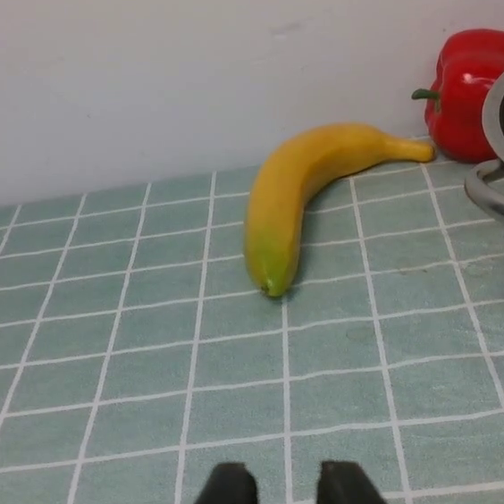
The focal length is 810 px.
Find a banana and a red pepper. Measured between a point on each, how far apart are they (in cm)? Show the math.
Banana: pixel (330, 152), depth ~ 50.1 cm
Red pepper: pixel (481, 51), depth ~ 48.3 cm
Difference in the image plane ~ 10.5 cm
Depth difference = 50.1 - 48.3 = 1.8 cm
Distance = sqrt(difference in the image plane**2 + depth difference**2) = sqrt(10.5**2 + 1.8**2) = 10.7 cm
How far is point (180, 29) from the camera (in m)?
0.500
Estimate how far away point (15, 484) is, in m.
0.347
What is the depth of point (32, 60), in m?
0.505
